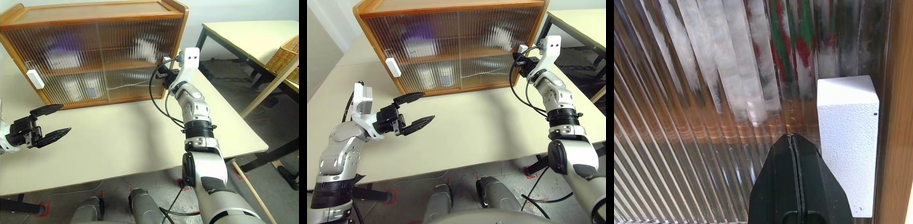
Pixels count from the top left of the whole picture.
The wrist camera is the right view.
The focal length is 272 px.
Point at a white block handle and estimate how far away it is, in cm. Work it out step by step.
Position in the image: (849, 143)
Edge pixels: (821, 146), (877, 146)
Size in pixels = 877 − 821 = 56 px
Real size ≈ 1.8 cm
Distance = focal length × real size / size in pixels = 272 × 1.8 / 56 = 8.7 cm
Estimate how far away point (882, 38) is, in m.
0.085
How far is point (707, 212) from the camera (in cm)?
14.5
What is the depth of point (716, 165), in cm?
12.6
